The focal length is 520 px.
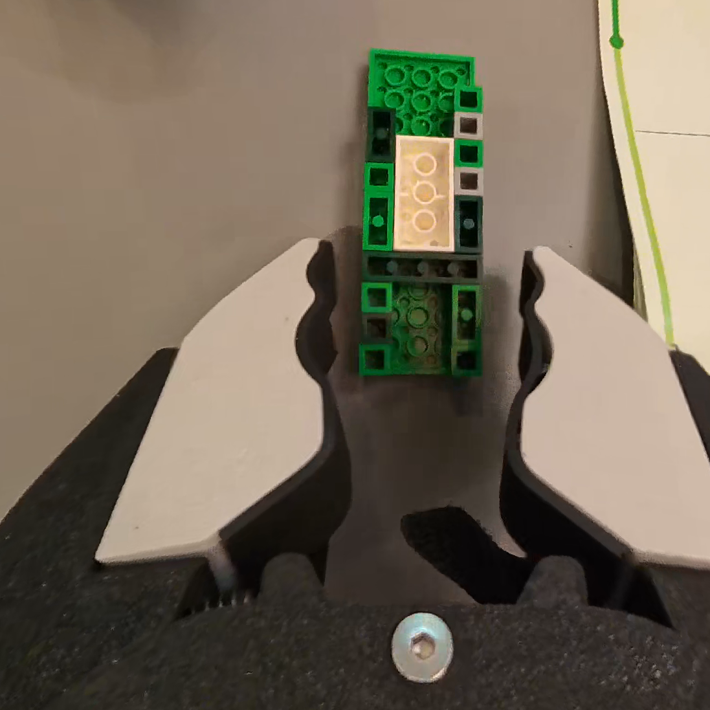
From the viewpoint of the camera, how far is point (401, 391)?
15.1 centimetres

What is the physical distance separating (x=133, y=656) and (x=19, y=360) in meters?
0.124

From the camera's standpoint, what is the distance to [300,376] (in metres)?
0.088

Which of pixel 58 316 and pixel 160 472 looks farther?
pixel 58 316

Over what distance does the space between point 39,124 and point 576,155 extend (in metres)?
0.160

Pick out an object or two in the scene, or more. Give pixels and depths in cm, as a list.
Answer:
- grey table [76, 136]: 15.7 cm
- assembly [422, 211]: 13.4 cm

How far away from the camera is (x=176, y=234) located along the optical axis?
0.155 metres

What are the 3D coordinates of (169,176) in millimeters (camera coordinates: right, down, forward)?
(-53, -54, 155)

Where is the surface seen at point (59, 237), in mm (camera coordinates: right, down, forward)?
(-81, -35, 156)

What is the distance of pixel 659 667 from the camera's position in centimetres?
4.9

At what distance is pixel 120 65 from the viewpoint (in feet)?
0.514

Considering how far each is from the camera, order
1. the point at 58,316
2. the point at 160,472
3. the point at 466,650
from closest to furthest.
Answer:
the point at 466,650 < the point at 160,472 < the point at 58,316

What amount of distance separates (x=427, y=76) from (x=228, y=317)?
0.099 meters

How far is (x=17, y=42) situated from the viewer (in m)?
0.158

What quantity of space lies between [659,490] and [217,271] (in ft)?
0.411

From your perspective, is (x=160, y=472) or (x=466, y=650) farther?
(x=160, y=472)

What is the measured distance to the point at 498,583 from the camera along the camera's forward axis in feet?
0.486

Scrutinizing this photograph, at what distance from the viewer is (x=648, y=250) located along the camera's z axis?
0.131 meters
